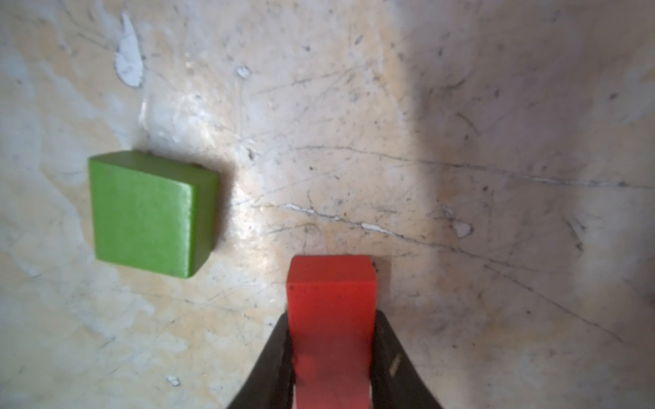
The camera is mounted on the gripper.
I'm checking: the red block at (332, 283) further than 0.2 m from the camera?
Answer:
nope
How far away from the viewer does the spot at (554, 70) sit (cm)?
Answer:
7.1 cm
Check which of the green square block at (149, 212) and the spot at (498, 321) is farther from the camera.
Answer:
the spot at (498, 321)
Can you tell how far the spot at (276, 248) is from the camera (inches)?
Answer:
3.4 in
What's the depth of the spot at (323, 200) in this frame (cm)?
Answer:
8.2 cm
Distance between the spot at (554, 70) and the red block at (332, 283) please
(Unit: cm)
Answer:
9.4 cm
